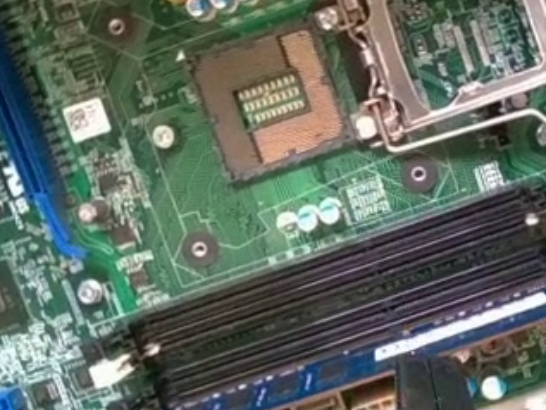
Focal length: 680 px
how far is the spot at x=140, y=274 from the spot at x=217, y=190 in real life Answer: The actual distance between the spot at x=217, y=190 and the spot at x=140, y=274 is close to 3.8 cm.
How far does the spot at x=290, y=26 lie from the point of view of this shot? Answer: The spot at x=290, y=26 is at a depth of 21.0 cm.
Please estimate how far the spot at x=245, y=76 lies from the spot at x=204, y=99. Answer: The actual distance between the spot at x=245, y=76 and the spot at x=204, y=99 is close to 1.5 cm.
Estimate the camera's range to the spot at x=126, y=371. Answer: The camera sees the spot at x=126, y=371 at a depth of 21.9 cm.
